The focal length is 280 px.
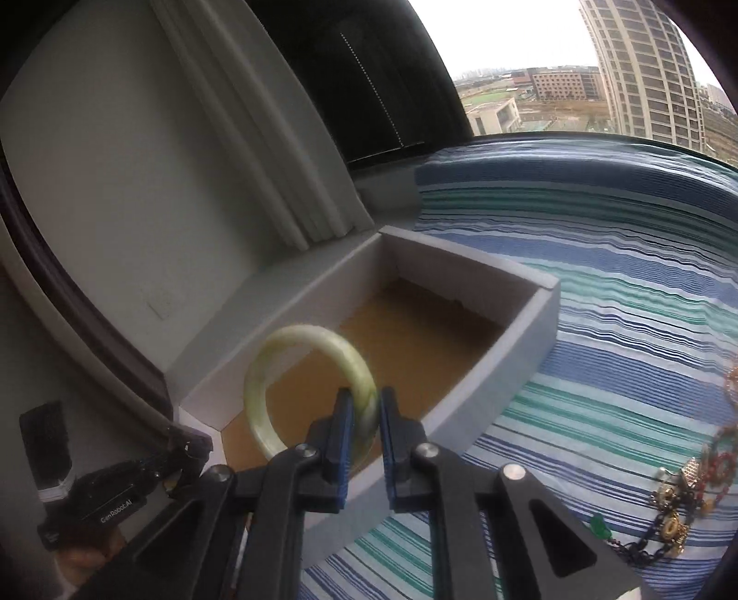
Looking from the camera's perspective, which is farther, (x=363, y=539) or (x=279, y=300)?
(x=279, y=300)

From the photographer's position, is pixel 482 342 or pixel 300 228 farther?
pixel 300 228

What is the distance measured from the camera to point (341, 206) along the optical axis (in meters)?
0.719

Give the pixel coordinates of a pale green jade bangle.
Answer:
[295, 351]

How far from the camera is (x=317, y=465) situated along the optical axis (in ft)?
0.265

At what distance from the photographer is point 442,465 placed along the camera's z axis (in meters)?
0.073

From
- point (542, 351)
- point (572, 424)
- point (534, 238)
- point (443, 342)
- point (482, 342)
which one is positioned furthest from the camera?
point (534, 238)

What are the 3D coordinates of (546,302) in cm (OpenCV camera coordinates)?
(16.9, -1.6, 22.3)

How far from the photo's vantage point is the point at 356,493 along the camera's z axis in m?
0.188

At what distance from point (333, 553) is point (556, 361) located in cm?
33.3

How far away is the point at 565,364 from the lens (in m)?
0.265

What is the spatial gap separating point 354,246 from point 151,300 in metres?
0.645

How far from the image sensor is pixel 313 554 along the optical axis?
0.689 ft

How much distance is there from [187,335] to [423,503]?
37.41 inches

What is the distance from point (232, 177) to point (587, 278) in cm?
97.7

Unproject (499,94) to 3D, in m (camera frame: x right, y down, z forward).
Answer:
(0.320, -0.528, 0.453)

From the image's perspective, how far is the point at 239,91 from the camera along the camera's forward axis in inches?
19.86

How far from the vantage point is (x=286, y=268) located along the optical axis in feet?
2.648
